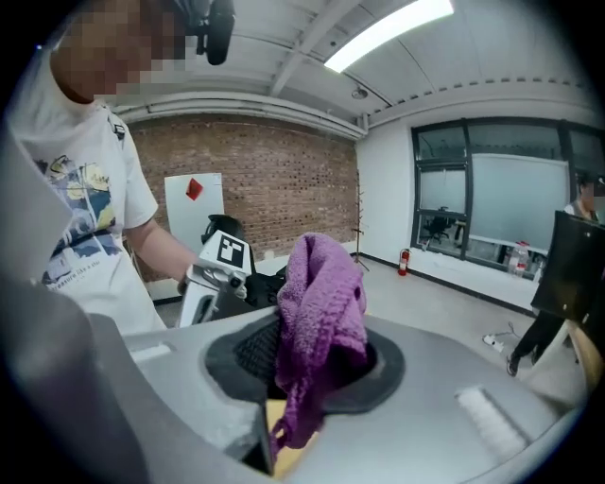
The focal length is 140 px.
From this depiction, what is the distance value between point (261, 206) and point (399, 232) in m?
2.257

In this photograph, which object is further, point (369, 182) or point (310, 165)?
point (369, 182)

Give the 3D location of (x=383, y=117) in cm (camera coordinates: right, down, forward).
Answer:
(130.0, -208.5, 183.6)

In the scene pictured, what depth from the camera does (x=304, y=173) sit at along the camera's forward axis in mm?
2135

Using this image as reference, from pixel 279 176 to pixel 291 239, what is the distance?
3.197 feet

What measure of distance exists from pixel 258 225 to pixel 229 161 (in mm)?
941

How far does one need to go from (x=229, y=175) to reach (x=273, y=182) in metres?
0.607

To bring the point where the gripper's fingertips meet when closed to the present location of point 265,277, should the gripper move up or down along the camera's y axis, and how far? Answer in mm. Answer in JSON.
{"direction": "down", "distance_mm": 317}

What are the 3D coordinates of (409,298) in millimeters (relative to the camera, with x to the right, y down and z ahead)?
(1333, 760, 1558)

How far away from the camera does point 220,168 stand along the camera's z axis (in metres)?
1.537

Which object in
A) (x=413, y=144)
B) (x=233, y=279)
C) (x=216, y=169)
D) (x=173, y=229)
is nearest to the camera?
(x=233, y=279)

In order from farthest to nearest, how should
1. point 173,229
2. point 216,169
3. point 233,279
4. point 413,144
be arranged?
point 413,144, point 216,169, point 173,229, point 233,279

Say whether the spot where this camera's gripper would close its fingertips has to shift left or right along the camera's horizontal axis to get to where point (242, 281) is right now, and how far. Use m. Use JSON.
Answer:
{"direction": "left", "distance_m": 0.097}

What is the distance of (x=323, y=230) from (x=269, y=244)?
0.990 meters

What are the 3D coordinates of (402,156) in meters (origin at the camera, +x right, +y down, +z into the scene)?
(1.549, -1.359, 1.895)

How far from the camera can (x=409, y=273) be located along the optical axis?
2.094 m

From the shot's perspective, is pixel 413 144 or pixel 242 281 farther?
pixel 413 144

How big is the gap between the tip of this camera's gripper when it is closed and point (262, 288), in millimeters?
906

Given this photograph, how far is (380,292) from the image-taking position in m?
1.772

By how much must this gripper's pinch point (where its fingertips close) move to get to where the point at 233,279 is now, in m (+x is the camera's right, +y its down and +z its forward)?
(-0.109, 0.010, 0.102)

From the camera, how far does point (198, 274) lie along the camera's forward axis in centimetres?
18.0

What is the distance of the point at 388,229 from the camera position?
2.377 meters

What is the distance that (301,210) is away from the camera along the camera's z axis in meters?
2.237

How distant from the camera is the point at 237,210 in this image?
1.762m

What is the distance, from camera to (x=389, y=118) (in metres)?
1.757

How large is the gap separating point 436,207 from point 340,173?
5.737 ft

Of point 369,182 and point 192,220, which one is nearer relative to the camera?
point 192,220
